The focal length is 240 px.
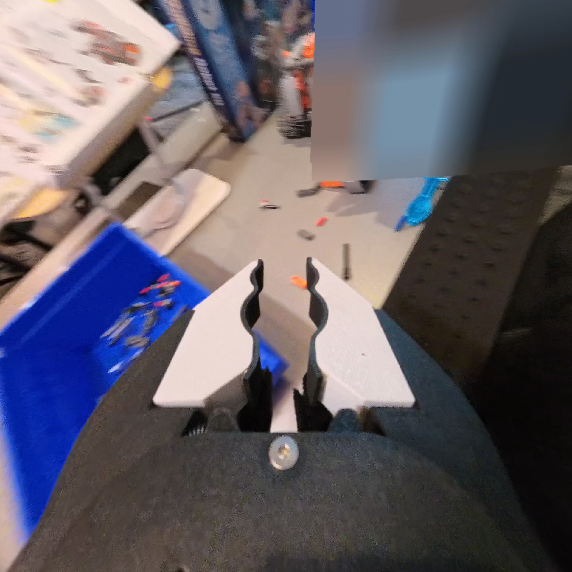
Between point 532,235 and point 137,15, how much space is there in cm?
61.4

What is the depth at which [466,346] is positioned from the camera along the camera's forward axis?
0.215 m

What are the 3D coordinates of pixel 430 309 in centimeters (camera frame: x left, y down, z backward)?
(-14.3, 2.3, -23.7)

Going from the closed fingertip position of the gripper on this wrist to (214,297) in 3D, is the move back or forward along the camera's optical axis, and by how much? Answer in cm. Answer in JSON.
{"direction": "back", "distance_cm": 5.1}

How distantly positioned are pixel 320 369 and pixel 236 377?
0.95 inches

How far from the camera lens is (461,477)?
49 millimetres

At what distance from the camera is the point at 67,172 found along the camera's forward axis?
0.288 m

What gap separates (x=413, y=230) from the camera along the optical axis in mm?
306

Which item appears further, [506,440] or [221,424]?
[506,440]

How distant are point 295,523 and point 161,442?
0.033 m

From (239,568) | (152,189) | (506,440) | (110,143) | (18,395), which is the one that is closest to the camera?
(239,568)

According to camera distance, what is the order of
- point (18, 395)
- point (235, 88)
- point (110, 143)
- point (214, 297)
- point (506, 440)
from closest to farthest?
1. point (214, 297)
2. point (506, 440)
3. point (18, 395)
4. point (110, 143)
5. point (235, 88)

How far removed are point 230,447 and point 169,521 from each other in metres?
0.014

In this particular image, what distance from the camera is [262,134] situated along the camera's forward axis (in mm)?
518

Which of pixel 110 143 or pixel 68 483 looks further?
pixel 110 143

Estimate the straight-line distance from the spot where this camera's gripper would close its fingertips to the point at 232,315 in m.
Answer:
0.069

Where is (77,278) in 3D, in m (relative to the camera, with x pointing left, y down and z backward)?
(0.281, -0.009, -0.323)

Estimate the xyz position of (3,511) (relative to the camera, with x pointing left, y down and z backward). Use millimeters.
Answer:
(344, 274, -292)

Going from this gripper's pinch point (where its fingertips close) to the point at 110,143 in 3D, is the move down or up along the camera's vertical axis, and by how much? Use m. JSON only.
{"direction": "up", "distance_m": 0.180}

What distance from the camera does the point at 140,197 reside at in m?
0.543

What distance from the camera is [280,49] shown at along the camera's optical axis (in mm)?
496

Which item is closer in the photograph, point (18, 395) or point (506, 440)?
point (506, 440)

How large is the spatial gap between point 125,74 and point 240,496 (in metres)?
0.500

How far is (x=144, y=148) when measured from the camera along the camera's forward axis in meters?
1.387

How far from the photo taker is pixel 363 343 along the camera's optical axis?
0.079 m

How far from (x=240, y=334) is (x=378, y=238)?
11.09 inches

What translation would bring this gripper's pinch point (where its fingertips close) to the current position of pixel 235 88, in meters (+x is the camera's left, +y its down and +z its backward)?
(0.095, -0.357, -0.301)
